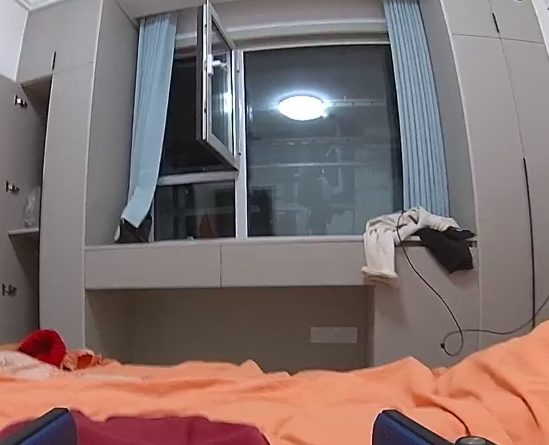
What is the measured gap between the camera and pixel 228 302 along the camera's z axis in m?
2.525

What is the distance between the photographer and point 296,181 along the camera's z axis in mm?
2924

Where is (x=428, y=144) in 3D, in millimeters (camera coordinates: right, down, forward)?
(841, -449, 2448)

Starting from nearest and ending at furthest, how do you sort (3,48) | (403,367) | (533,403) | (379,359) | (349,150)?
(533,403) < (403,367) < (379,359) < (3,48) < (349,150)

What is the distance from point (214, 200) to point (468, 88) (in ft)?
5.368

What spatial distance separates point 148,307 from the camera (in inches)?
101.40

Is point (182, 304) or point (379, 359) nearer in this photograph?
point (379, 359)

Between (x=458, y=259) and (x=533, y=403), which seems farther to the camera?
(x=458, y=259)

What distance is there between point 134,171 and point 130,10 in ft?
3.671

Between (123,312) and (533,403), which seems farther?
(123,312)

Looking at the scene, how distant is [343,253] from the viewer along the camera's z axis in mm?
1966

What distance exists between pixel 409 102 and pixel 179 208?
5.051 ft

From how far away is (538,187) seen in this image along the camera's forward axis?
1.895 metres

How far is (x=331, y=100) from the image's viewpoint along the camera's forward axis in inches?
117.85

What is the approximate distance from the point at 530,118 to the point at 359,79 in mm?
1290

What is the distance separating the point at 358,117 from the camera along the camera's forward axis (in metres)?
2.961

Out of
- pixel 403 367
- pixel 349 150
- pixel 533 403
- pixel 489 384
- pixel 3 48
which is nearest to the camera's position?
pixel 533 403

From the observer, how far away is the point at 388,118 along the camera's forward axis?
9.638 ft

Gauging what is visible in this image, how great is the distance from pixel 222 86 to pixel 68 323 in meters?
1.596

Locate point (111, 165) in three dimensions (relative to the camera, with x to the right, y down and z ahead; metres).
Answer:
(-0.887, -0.336, 2.459)

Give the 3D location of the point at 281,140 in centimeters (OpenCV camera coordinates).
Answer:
(5.1, -53.1, 298.0)

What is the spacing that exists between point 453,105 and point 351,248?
945 millimetres

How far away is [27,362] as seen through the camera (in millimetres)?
1094
